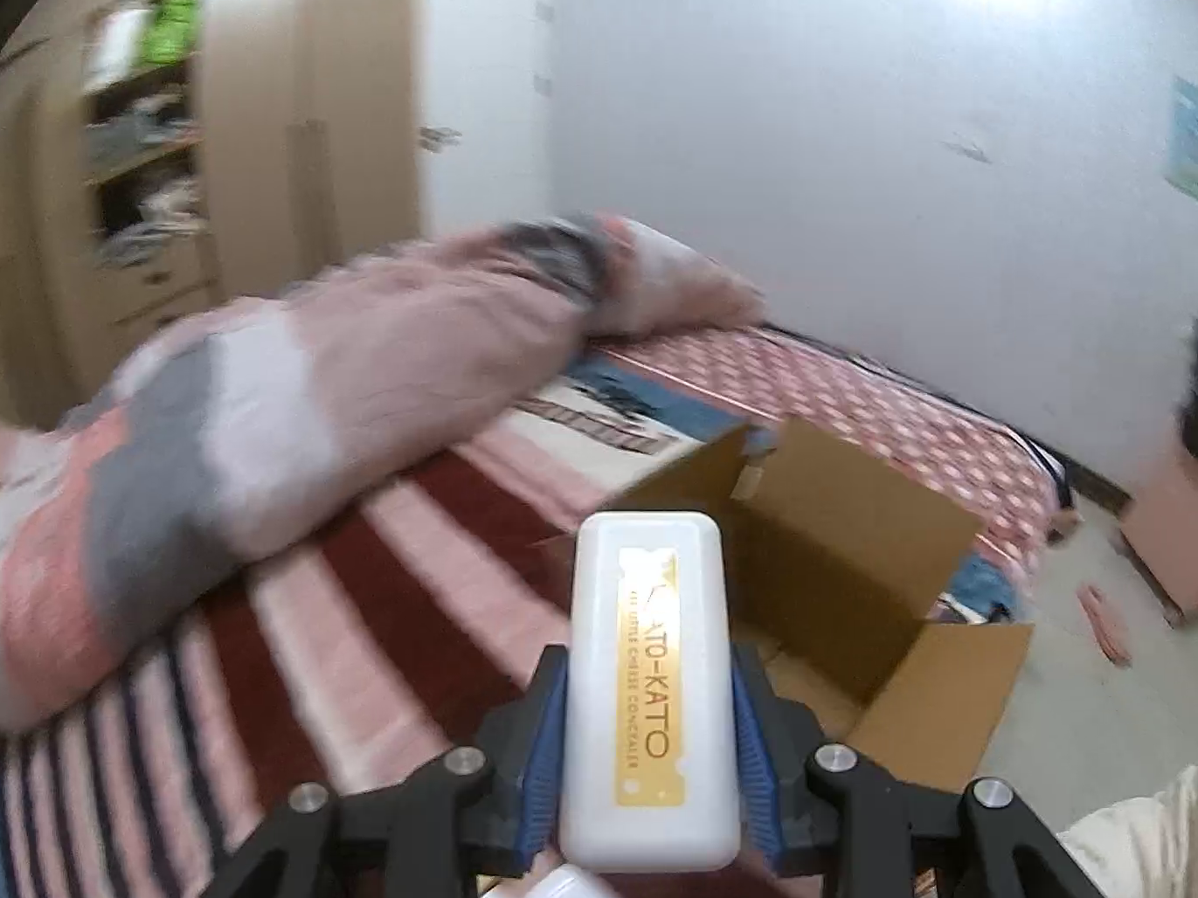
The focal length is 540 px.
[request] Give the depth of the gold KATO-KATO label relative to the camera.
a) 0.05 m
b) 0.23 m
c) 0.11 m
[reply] c
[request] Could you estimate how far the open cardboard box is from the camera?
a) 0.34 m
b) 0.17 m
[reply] a
